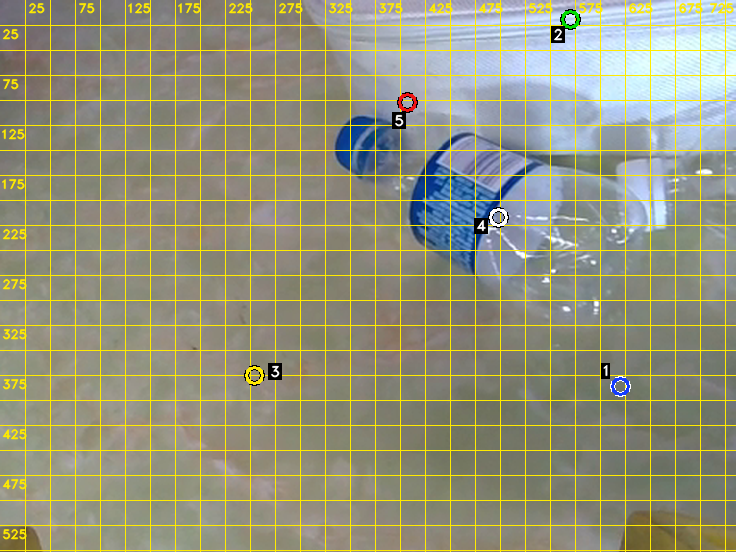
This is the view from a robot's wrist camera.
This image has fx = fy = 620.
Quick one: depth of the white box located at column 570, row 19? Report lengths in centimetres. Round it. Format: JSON {"estimate_cm": 26}
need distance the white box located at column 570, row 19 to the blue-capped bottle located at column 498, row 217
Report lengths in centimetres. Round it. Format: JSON {"estimate_cm": 8}
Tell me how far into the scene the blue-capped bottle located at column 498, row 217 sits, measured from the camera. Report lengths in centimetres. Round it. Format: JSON {"estimate_cm": 26}
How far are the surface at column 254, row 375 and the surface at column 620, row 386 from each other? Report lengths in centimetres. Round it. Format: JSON {"estimate_cm": 17}
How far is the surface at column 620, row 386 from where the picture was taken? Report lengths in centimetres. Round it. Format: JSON {"estimate_cm": 26}
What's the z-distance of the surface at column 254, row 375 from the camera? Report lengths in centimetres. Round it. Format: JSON {"estimate_cm": 31}
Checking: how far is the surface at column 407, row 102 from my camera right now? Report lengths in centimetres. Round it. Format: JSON {"estimate_cm": 32}
